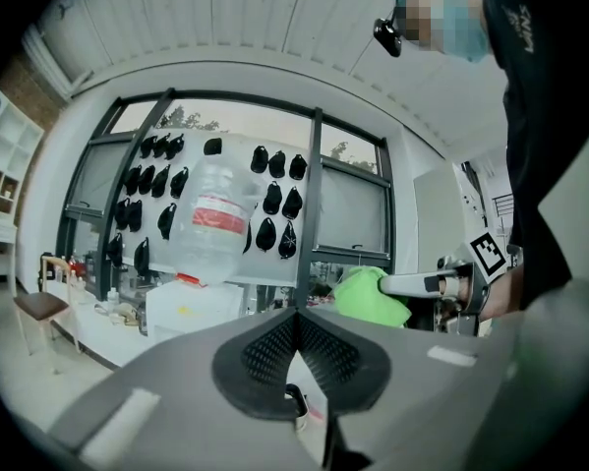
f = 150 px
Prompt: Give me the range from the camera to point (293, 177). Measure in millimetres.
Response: ~1214 millimetres

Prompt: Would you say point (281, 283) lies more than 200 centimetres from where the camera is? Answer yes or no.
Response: no

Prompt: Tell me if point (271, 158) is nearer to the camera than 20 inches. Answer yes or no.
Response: no

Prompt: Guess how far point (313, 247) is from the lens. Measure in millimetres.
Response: ~1102 millimetres

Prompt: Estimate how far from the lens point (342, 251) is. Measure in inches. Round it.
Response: ~46 inches

